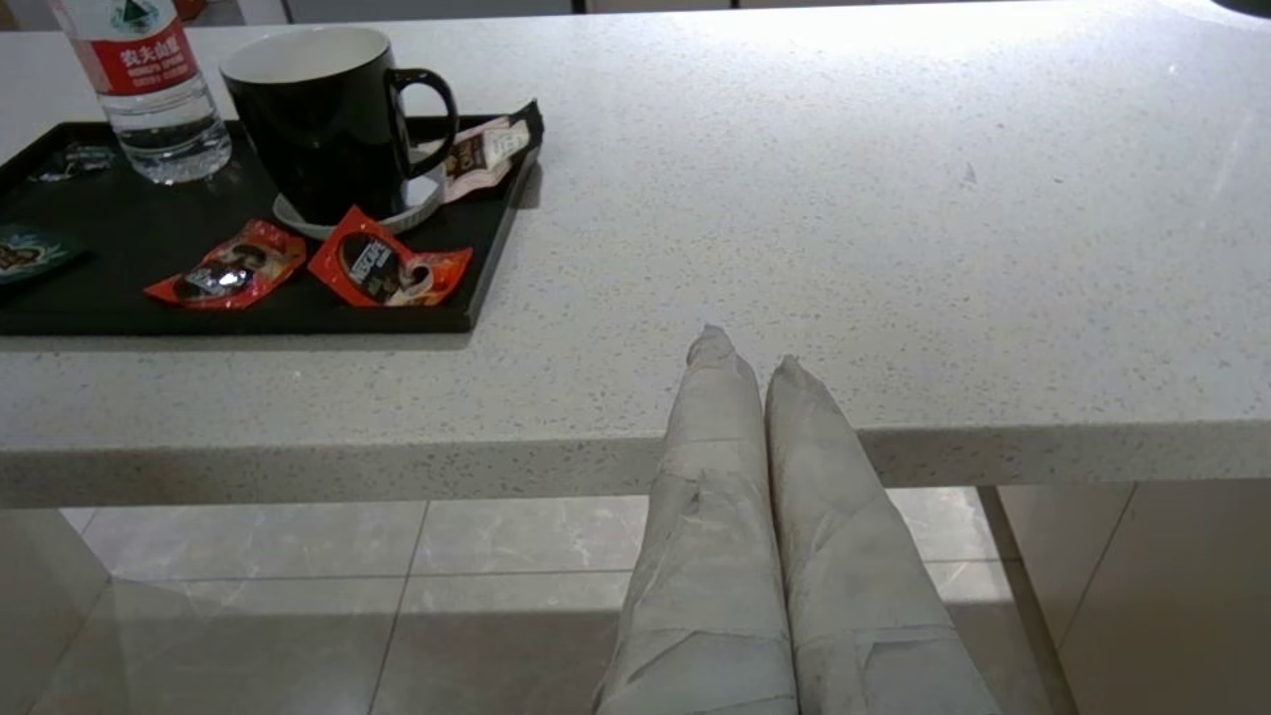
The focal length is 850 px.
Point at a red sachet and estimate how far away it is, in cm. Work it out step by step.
Pixel: (365, 265)
Opposite edges: (323, 245), (452, 292)
Apparent size = sqrt((452 - 323)**2 + (292 - 245)**2) = 137 px
True size ~ 6.8 cm
Distance = focal length * true size / apparent size = 850 * 6.8 / 137 = 42.2 cm
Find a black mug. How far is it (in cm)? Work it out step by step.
Pixel: (312, 80)
Opposite edges: (309, 29), (396, 212)
Apparent size = sqrt((396 - 309)**2 + (212 - 29)**2) = 203 px
True size ~ 11.1 cm
Distance = focal length * true size / apparent size = 850 * 11.1 / 203 = 46.5 cm
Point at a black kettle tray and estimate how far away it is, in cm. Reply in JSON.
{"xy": [149, 225], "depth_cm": 52.5}
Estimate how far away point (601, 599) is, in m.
1.36
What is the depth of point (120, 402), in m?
0.41
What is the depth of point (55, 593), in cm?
130.3
